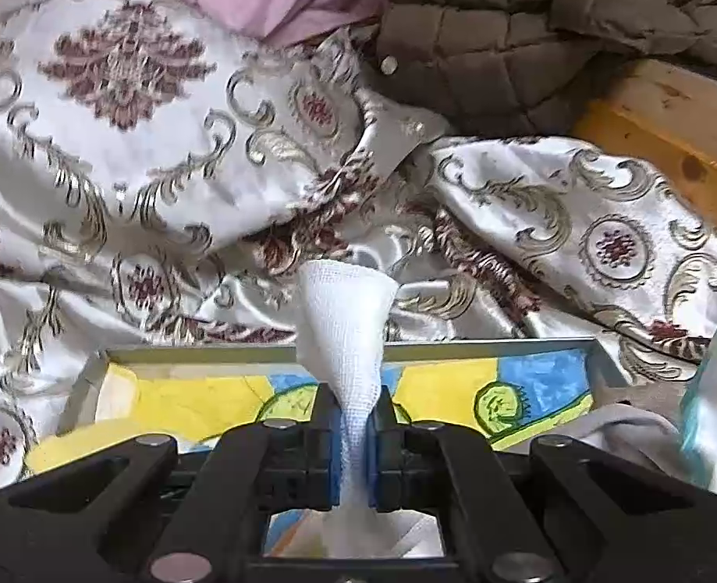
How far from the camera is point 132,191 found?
17.85 inches

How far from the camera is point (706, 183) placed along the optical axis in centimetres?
49.5

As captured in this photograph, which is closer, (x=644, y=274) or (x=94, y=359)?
(x=94, y=359)

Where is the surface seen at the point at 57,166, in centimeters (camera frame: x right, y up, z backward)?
(-25.2, 10.2, -43.3)

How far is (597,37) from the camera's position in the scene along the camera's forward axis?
0.549 meters

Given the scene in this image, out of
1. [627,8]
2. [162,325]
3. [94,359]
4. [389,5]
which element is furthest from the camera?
[389,5]

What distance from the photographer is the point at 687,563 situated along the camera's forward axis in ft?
0.184

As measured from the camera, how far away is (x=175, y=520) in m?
0.070

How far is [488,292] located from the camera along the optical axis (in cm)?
50.1

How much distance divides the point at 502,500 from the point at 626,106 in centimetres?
65.5

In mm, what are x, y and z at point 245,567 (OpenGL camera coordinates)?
(-13, -33, -62)

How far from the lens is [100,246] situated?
1.526 ft

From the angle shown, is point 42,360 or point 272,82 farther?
point 272,82

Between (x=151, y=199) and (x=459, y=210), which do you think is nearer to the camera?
(x=151, y=199)

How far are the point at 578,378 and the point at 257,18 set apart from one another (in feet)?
2.488

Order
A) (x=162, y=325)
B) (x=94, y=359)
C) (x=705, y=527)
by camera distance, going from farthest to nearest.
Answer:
(x=162, y=325), (x=94, y=359), (x=705, y=527)

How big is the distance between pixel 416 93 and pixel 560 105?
0.191 m

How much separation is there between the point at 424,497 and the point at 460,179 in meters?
0.572

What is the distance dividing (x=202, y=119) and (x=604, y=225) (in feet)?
1.296

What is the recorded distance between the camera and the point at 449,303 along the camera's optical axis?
0.495 metres

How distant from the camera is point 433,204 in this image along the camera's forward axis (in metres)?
0.674

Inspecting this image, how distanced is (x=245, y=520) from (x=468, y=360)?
0.356 metres

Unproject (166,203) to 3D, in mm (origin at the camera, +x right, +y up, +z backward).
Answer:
(-159, 72, -460)
